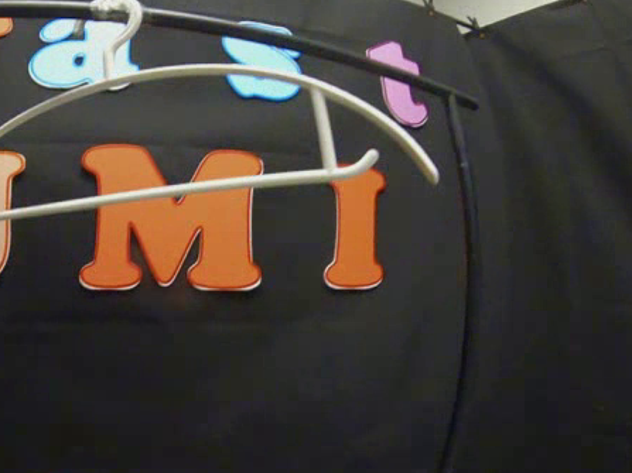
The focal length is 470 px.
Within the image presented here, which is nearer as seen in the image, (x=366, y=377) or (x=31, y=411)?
(x=31, y=411)

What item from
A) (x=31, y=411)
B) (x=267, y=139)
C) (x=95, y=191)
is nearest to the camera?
(x=31, y=411)

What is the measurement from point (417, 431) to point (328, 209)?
0.64 meters

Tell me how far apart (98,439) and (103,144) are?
650mm

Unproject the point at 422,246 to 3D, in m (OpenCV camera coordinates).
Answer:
(0.277, 0.021, 1.142)

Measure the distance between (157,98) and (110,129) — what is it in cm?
14.5

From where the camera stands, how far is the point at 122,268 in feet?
2.41

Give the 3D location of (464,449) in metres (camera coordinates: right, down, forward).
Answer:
(0.549, 0.686, 1.244)

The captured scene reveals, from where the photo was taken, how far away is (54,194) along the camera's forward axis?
2.401ft

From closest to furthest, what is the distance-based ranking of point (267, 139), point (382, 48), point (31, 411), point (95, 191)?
point (31, 411), point (95, 191), point (267, 139), point (382, 48)

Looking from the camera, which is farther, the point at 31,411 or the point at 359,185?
the point at 359,185

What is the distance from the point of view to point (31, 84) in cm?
79.6

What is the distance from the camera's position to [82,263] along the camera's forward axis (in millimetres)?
700

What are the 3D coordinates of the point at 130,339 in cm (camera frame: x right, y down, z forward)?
(-31.3, 20.3, 71.0)

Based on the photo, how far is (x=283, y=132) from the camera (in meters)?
1.04

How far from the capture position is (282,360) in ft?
2.79

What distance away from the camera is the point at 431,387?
107.2cm

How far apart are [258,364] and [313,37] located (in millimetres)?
1010

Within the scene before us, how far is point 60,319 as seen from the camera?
658mm

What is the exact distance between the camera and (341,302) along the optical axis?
95.5 cm

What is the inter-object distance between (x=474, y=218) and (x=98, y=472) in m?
0.77

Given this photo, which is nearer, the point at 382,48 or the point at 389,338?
the point at 389,338

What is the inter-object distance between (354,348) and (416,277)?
0.894ft
